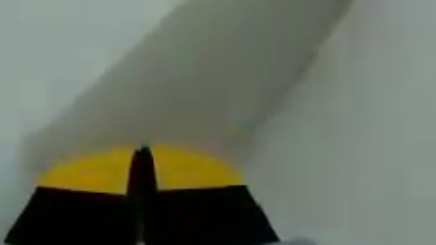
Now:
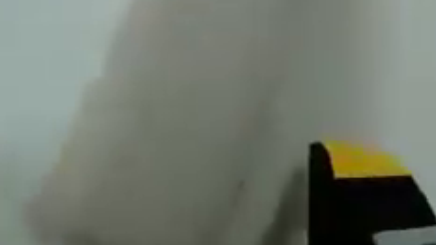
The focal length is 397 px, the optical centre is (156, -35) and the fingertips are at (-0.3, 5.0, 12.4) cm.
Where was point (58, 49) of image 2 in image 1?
[105, 4]
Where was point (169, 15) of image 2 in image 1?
[219, 18]
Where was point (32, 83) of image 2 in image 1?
[70, 28]
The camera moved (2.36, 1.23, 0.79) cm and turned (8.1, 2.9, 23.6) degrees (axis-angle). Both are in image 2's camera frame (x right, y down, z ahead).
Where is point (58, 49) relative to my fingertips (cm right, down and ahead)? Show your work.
Same point in image 1: (105, 4)
Lens distortion: small
Without the rotation = (105, 4) rotated by (-8.1, -2.9, -23.6) degrees = (116, 83)
Shift in x = 116 - 58 = 58 px
Pixels from centre = 116 - 156 = -40 px
Depth = (focal length * move right - pixels from centre * move ahead) / shift = (397 * 2.36 - (-40) * 0.79) / 58 = (936.92 - (-31.6)) / 58 = 968.52 / 58 = 16.7 cm
Right of the camera: about -4.3 cm
Down from the camera: about 3.6 cm
Offset = (right, down, depth) - fingertips = (-4.3, 3.6, 16.7) - (-0.3, 5.0, 12.4) = (-4.0, -1.4, 4.3) cm
Between the fingers? no
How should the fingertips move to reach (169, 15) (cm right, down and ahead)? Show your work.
Same point in image 1: (219, 18)
Lens distortion: small
Without the rotation = (219, 18) rotated by (-8.1, -2.9, -23.6) degrees = (228, 48)
Shift in x = 228 - 169 = 59 px
Pixels from centre = 228 - 156 = 72 px
Depth = (focal length * move right - pixels from centre * move ahead) / shift = (397 * 2.36 - 72 * 0.79) / 59 = (936.92 - 56.88) / 59 = 880.04 / 59 = 14.9 cm
Right of the camera = (x - centre x) * depth / focal length = (169 - 156) * 14.9 / 397 = 0.5 cm
Down from the camera = (y - centre y) * depth / focal length = (15 - (-35)) * 14.9 / 397 = 1.9 cm
Offset = (right, down, depth) - fingertips = (0.5, 1.9, 14.9) - (-0.3, 5.0, 12.4) = (0.8, -3.1, 2.5) cm
Between the fingers? no
